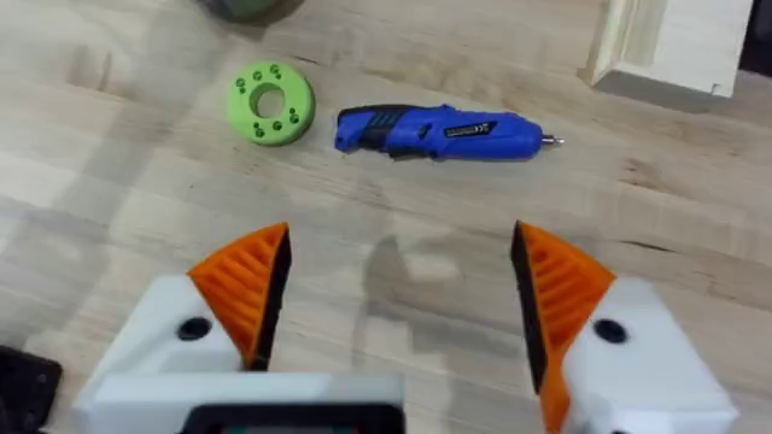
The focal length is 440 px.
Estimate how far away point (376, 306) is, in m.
0.456
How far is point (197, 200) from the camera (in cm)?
47.1
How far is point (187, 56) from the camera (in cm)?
48.3
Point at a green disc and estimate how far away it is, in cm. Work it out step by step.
Location: (263, 77)
Edges: (227, 104), (314, 104)
Apparent span = 314 - 227 = 87 px
True span: about 9.0 cm
Distance from the camera = focal length * true span / apparent span = 440 * 9.0 / 87 = 45.5 cm
